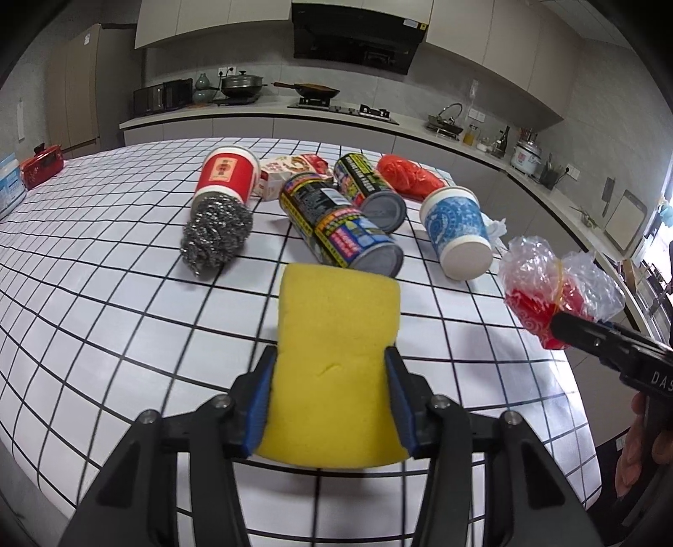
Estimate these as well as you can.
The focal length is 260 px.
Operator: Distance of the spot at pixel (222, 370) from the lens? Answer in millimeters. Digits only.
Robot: 137
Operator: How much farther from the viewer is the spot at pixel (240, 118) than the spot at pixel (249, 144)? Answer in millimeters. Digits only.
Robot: 848
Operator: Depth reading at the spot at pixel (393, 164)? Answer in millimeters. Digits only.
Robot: 325
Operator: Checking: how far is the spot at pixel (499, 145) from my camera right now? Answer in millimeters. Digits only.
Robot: 1504
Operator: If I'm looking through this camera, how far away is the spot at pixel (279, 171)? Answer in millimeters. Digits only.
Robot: 290
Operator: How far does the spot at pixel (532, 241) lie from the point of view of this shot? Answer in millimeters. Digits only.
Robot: 136
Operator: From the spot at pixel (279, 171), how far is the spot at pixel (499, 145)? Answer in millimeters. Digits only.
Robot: 2136
